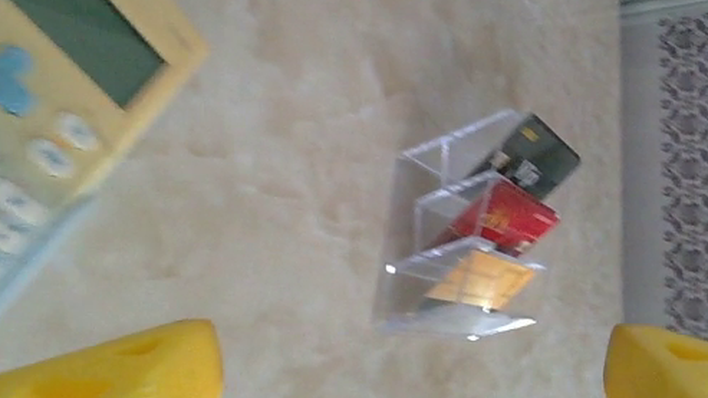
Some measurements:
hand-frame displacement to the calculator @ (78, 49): Left by 9.5 centimeters / up by 2.6 centimeters / forward by 8.5 centimeters
